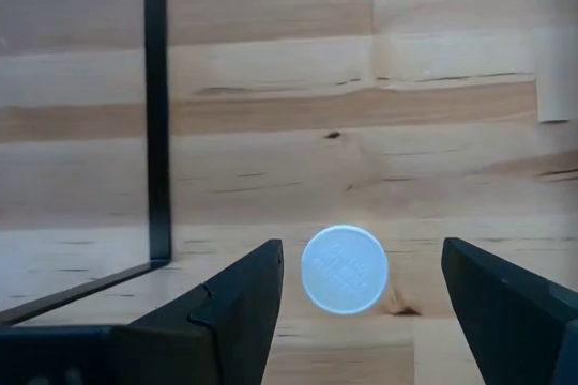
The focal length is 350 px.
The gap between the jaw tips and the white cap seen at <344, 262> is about 0.4 inches.
